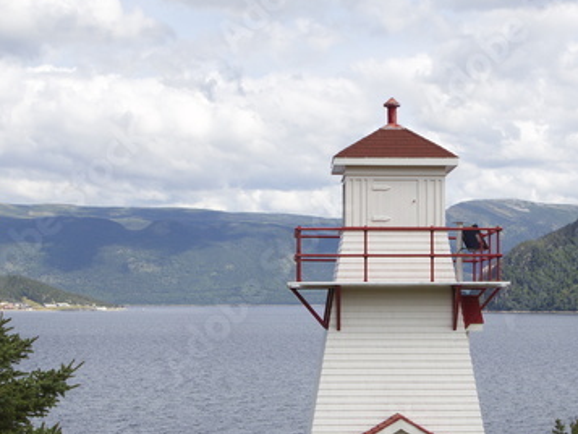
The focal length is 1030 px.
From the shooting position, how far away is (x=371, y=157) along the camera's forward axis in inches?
655

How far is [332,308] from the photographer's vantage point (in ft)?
55.9

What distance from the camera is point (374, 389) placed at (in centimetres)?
1688

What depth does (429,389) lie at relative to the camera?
55.1ft

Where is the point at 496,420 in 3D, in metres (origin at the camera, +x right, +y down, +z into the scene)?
(10.54, 10.32, 51.17)

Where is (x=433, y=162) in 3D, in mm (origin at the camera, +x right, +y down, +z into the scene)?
(2315, -857, 16397)

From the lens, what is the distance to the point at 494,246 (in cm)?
1669

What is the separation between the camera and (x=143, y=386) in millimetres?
80281

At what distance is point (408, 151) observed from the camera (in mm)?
16688

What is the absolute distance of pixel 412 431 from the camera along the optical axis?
53.6ft

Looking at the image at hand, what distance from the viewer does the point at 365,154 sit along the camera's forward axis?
16719 mm

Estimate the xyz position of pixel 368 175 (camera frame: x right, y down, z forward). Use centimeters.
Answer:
(132, -66, 1685)
